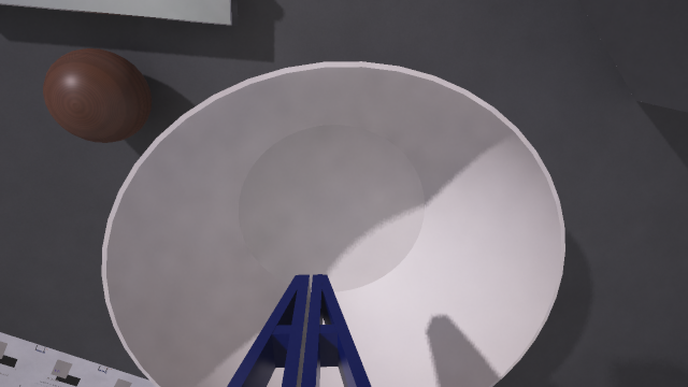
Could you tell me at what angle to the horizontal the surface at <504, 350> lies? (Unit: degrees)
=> 83 degrees
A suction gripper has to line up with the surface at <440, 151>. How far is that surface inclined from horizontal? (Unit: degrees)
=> 56 degrees
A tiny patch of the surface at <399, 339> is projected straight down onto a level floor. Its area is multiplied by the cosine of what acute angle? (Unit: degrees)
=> 60 degrees
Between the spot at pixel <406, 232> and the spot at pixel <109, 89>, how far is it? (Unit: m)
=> 0.177 m
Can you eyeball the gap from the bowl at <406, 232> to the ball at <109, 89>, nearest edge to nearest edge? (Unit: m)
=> 0.032 m
